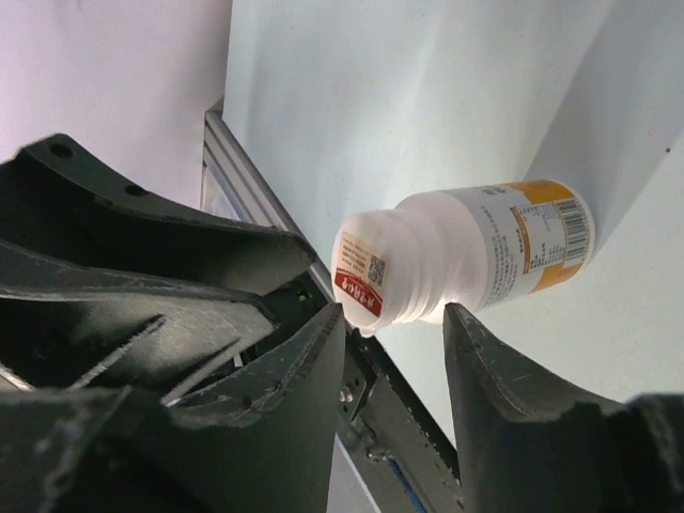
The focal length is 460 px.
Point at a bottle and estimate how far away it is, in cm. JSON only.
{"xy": [472, 246], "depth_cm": 15.5}
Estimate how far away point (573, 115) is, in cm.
19.8
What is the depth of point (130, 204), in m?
0.18
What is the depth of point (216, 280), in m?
0.18
